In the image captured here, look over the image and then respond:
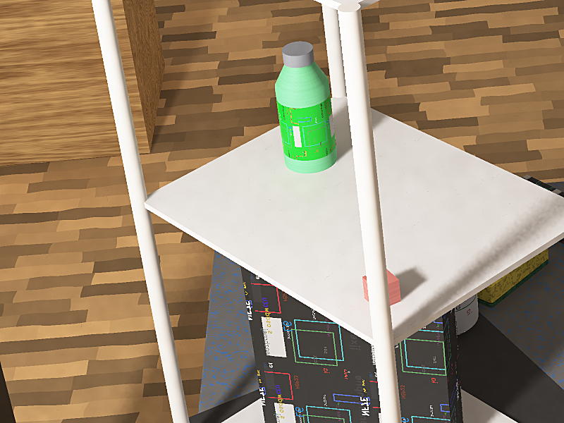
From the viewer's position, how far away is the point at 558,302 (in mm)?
2014

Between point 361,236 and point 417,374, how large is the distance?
0.722 ft

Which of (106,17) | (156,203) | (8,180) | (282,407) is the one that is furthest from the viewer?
(8,180)

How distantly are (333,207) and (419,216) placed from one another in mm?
86

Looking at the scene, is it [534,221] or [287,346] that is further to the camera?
[287,346]

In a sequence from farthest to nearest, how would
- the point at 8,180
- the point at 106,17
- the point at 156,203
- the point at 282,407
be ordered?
1. the point at 8,180
2. the point at 282,407
3. the point at 156,203
4. the point at 106,17

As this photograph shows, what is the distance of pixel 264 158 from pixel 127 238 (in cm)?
173.4

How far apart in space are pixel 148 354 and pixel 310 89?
1.53m

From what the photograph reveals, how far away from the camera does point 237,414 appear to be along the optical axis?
1898 mm

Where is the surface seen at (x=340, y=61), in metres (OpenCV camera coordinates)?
(0.061, -0.157, 1.794)

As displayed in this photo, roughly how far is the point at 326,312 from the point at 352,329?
0.03m

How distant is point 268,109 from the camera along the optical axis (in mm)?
3809

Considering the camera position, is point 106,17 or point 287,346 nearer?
point 106,17

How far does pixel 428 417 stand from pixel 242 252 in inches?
12.42

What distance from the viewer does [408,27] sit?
4061mm

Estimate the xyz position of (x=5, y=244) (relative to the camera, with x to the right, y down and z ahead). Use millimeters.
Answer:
(-561, 68, 3467)

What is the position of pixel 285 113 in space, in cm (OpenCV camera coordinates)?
(0.4, -9.5, 166.6)

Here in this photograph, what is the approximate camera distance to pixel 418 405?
1769 millimetres

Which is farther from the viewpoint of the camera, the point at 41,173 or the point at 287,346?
the point at 41,173

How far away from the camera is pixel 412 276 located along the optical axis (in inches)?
60.22

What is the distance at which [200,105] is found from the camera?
12.665ft

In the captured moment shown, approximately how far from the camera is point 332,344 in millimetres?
1755

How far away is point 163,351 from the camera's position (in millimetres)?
1784
